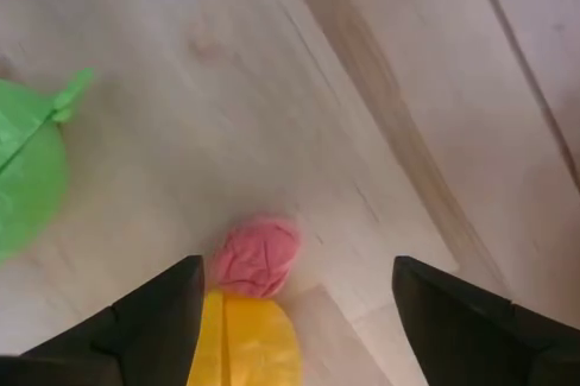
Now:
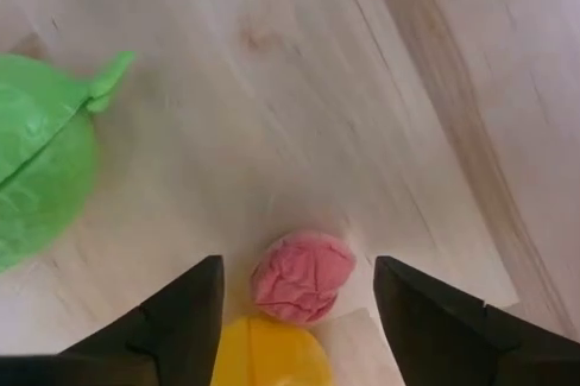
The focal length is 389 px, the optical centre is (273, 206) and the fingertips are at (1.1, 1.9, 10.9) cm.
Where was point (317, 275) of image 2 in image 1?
[267, 253]
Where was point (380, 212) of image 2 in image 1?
[325, 195]
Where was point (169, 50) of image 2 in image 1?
[125, 62]
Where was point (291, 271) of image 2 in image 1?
[244, 251]
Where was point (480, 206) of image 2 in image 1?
[417, 190]
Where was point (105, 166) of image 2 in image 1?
[75, 169]
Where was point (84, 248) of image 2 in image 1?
[61, 243]
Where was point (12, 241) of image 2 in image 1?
out of view
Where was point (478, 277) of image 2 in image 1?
[419, 248]
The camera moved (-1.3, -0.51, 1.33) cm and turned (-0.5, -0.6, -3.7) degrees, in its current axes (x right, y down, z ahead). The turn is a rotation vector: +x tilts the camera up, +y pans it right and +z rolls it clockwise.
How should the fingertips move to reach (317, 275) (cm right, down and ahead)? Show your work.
Match in image 1: (267, 253)
Lens distortion: small
Corrected for the turn = (267, 253) rotated by (0.5, 0.6, 3.7) degrees = (268, 249)
Disparity in x = 268 − 317 = -49 px
Pixels from centre = 268 − 273 = -5 px
Depth = (focal length × move right − pixels from centre × move ahead) ÷ disparity = (389 × (-1.3) − (-5) × 1.33) ÷ (-49) = (-505.7 − (-6.65)) ÷ (-49) = -499.05 ÷ (-49) = 10.2 cm
Right of the camera = (x − centre x) × depth ÷ focal length = (317 − 273) × 10.2 ÷ 389 = 1.2 cm
Down from the camera = (y − centre y) × depth ÷ focal length = (275 − 206) × 10.2 ÷ 389 = 1.8 cm
From the fingertips = (right, down, depth) − fingertips = (1.2, 1.8, 10.2) − (1.1, 1.9, 10.9) = (0.1, -0.1, -0.7) cm
Between the fingers? yes
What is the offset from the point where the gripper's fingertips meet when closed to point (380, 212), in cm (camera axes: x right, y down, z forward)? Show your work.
Match in image 1: (325, 195)
Lens distortion: small
Corrected for the turn = (325, 195) rotated by (0.5, 0.6, 3.7) degrees = (330, 195)
Disparity in x = 330 − 380 = -50 px
Pixels from centre = 330 − 273 = 57 px
Depth = (focal length × move right − pixels from centre × move ahead) ÷ disparity = (389 × (-1.3) − 57 × 1.33) ÷ (-50) = (-505.7 − 75.81) ÷ (-50) = -581.51 ÷ (-50) = 11.6 cm
Right of the camera = (x − centre x) × depth ÷ focal length = (380 − 273) × 11.6 ÷ 389 = 3.2 cm
Down from the camera = (y − centre y) × depth ÷ focal length = (212 − 206) × 11.6 ÷ 389 = 0.2 cm
From the fingertips = (right, down, depth) − fingertips = (3.2, 0.2, 11.6) − (1.1, 1.9, 10.9) = (2.1, -1.7, 0.7) cm
Between the fingers? maybe
